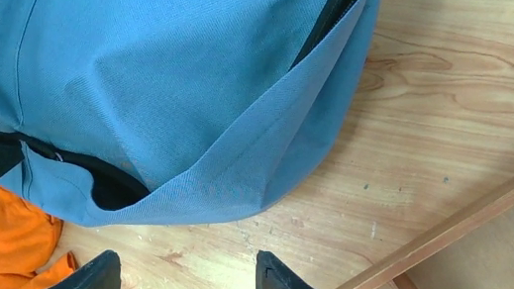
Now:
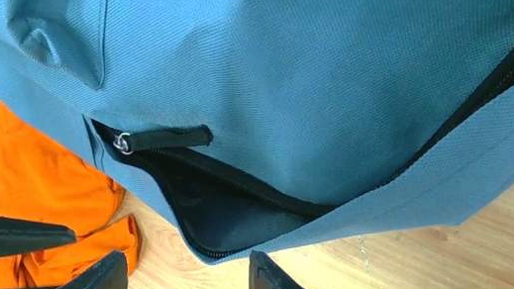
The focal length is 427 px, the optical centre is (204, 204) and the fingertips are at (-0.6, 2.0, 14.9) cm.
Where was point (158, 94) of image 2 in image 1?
[60, 127]
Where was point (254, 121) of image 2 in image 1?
[119, 141]
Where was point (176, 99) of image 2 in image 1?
[73, 130]
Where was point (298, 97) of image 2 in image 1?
[141, 125]
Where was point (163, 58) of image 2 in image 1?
[56, 102]
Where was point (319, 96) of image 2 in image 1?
[154, 124]
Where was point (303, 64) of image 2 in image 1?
[141, 103]
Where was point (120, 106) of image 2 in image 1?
[39, 137]
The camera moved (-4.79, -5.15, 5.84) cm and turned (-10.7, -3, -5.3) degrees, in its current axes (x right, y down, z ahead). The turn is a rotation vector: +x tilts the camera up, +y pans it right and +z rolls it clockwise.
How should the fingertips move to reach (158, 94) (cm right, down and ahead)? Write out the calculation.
Match in image 1: (60, 127)
Lens distortion: small
Without the rotation = (60, 127) rotated by (10.7, 3, 5.3) degrees = (89, 30)
Shift in x = 89 - 158 = -69 px
Pixels from centre = 89 - 204 = -115 px
Depth = (focal length · move right - pixels from centre · move ahead) / shift = (427 · (-4.79) - (-115) · 5.84) / (-69) = (-2045.33 - (-671.6)) / (-69) = -1373.73 / (-69) = 19.9 cm
Right of the camera = (x - centre x) · depth / focal length = (158 - 204) · 19.9 / 427 = -2.1 cm
Down from the camera = (y - centre y) · depth / focal length = (94 - 204) · 19.9 / 427 = -5.1 cm
From the fingertips = (right, down, depth) - fingertips = (-2.1, -5.1, 19.9) - (-0.6, 2.0, 14.9) = (-1.5, -7.1, 5.0) cm
Between the fingers? no
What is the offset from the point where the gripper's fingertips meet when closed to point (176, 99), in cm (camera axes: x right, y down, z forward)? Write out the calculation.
Match in image 1: (73, 130)
Lens distortion: small
Without the rotation = (73, 130) rotated by (10.7, 3, 5.3) degrees = (102, 34)
Shift in x = 102 - 176 = -74 px
Pixels from centre = 102 - 204 = -102 px
Depth = (focal length · move right - pixels from centre · move ahead) / shift = (427 · (-4.79) - (-102) · 5.84) / (-74) = (-2045.33 - (-595.68)) / (-74) = -1449.65 / (-74) = 19.6 cm
Right of the camera = (x - centre x) · depth / focal length = (176 - 204) · 19.6 / 427 = -1.3 cm
Down from the camera = (y - centre y) · depth / focal length = (99 - 204) · 19.6 / 427 = -4.8 cm
From the fingertips = (right, down, depth) - fingertips = (-1.3, -4.8, 19.6) - (-0.6, 2.0, 14.9) = (-0.7, -6.8, 4.7) cm
Between the fingers? no
